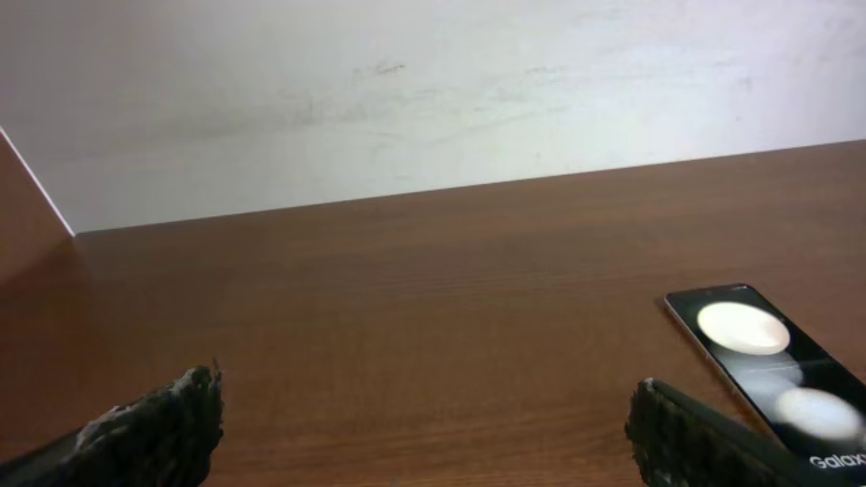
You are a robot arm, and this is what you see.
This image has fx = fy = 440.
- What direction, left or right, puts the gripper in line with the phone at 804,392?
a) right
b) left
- a
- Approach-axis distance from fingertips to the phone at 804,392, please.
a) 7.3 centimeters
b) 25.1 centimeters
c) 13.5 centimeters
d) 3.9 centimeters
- c
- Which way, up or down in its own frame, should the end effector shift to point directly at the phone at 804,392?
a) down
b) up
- a
